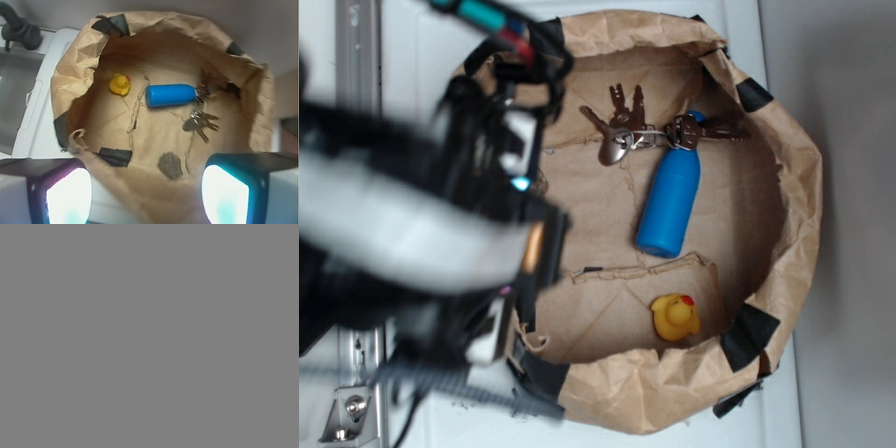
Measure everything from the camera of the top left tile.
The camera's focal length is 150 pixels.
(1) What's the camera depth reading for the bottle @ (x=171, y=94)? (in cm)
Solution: 23.4
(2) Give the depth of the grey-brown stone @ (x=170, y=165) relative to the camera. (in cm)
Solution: 23.9
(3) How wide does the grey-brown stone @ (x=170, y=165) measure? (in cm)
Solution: 4.4
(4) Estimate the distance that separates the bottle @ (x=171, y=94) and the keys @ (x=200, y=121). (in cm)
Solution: 7.4
